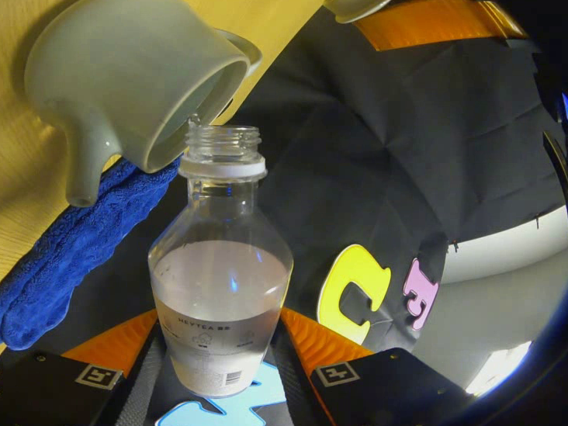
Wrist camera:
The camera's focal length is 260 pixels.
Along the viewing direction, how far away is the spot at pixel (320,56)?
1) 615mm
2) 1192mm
1)
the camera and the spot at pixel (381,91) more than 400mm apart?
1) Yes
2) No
1)
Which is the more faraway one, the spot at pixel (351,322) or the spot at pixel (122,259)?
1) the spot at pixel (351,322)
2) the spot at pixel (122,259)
1)
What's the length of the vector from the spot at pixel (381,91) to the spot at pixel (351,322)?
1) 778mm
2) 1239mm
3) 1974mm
1)
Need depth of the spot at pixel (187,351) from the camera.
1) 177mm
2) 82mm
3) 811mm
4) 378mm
2)
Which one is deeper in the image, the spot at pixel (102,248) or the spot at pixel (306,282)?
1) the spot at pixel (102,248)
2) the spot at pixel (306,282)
2)
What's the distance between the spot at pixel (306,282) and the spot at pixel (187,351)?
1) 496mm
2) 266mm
1)
